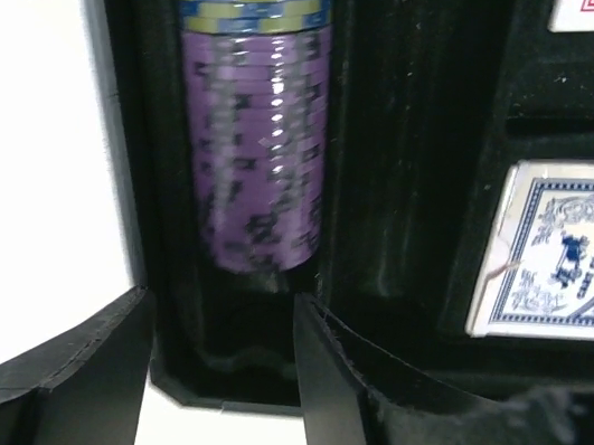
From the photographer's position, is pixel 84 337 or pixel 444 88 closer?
pixel 84 337

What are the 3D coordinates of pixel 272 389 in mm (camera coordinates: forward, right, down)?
(175, -9, 61)

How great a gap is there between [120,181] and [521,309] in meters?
0.140

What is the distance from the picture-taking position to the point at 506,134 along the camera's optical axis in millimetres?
147

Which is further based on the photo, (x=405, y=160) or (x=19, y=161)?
(x=19, y=161)

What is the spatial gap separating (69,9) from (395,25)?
0.338ft

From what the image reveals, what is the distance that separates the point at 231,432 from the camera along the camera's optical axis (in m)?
0.260

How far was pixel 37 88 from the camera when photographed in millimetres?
166

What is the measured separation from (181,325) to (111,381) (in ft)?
0.237

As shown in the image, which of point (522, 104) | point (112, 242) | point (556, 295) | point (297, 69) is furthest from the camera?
point (112, 242)

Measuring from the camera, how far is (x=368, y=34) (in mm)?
138

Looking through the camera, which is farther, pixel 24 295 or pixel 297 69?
pixel 24 295

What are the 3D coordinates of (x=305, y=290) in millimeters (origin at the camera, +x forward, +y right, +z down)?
(178, 3, 25)

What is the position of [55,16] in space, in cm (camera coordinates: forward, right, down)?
(15.4, -8.0, -6.9)

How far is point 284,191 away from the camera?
135mm

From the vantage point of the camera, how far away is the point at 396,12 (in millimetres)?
137

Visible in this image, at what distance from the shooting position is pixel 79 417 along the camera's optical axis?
0.077 metres

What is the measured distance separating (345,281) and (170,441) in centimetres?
16.4

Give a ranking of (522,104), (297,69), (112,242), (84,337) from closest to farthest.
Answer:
1. (84,337)
2. (297,69)
3. (522,104)
4. (112,242)

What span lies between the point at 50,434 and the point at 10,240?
6.48 inches

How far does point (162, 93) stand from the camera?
5.03 inches

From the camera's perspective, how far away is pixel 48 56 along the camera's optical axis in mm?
161

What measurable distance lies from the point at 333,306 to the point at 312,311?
6.3cm
